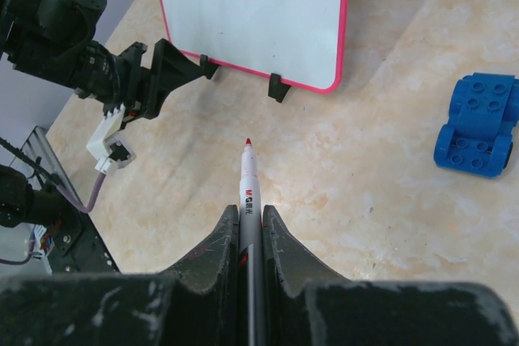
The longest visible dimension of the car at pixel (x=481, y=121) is 91mm.
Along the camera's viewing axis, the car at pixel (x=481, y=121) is 281mm out.
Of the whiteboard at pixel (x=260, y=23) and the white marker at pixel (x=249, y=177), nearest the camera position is the white marker.
